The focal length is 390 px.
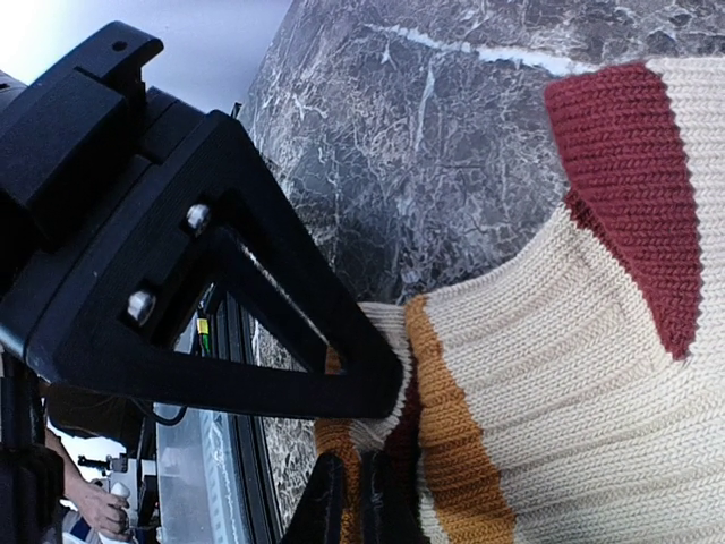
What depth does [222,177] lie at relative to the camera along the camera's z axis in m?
0.07

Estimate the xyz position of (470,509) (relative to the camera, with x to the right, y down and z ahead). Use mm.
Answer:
(25, 50, 70)

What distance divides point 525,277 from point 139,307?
75mm

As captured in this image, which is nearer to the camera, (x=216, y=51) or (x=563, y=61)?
(x=563, y=61)

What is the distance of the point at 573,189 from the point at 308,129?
174 mm

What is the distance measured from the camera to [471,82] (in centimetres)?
10.7

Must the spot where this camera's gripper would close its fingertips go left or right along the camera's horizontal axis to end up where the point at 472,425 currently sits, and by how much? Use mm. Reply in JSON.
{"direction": "right", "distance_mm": 25}

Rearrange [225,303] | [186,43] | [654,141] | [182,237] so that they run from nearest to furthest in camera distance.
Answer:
[654,141] < [182,237] < [225,303] < [186,43]

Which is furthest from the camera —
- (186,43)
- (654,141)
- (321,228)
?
(186,43)

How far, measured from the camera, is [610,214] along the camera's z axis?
0.06 meters

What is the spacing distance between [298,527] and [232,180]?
69 millimetres

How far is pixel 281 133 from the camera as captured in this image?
257 mm

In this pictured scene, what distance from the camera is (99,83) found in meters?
0.06

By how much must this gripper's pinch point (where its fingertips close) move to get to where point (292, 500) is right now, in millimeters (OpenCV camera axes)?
(-27, 50, 59)

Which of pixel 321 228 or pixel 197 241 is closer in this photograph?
pixel 197 241

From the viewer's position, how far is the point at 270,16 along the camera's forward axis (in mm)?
414

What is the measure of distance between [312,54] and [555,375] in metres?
0.26

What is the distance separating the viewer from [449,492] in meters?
0.07

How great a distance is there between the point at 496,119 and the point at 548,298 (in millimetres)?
55

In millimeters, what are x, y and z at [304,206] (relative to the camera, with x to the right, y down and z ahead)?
(-25, -34, 196)

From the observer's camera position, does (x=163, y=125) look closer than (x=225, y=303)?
Yes

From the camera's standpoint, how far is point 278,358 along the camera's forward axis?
19.1 cm

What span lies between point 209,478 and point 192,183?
271 mm

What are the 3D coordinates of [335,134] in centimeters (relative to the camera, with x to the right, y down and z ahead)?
(-0.8, -6.7, 18.1)

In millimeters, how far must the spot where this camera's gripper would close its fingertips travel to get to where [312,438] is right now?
59

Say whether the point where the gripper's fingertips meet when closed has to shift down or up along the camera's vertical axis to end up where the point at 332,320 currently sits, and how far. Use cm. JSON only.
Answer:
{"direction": "up", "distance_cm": 4.1}

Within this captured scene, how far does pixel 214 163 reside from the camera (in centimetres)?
7.2
